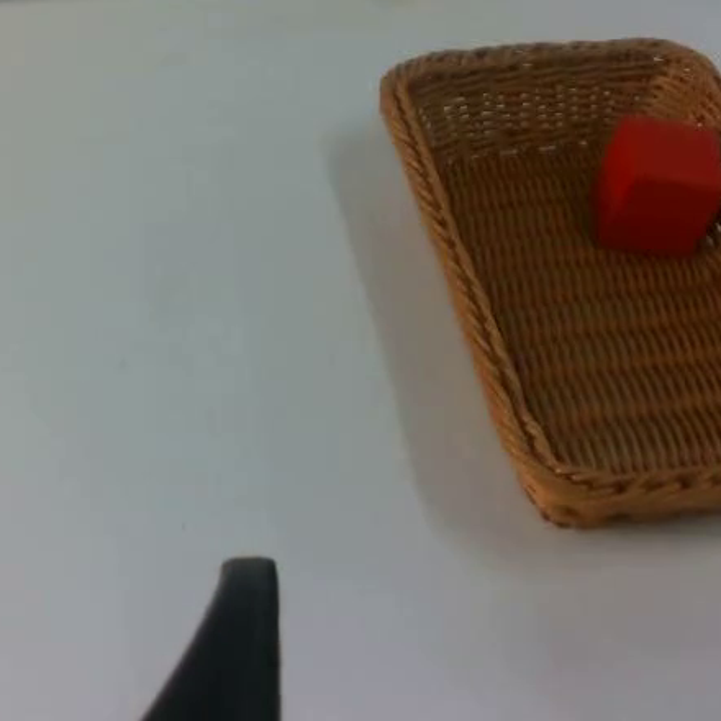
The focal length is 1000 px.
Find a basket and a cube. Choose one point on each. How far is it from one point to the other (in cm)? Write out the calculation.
Basket: pixel (456, 279), depth ≈ 48.0 cm
Cube: pixel (656, 184), depth ≈ 51.9 cm
Difference in the image plane ≈ 12.1 cm
Depth difference = 51.9 - 48.0 = 3.9 cm
Distance = sqrt(difference in the image plane^2 + depth difference^2) = sqrt(12.1^2 + 3.9^2) = 12.7 cm
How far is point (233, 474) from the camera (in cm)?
48.1
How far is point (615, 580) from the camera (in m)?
0.440
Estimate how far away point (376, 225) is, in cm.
59.4
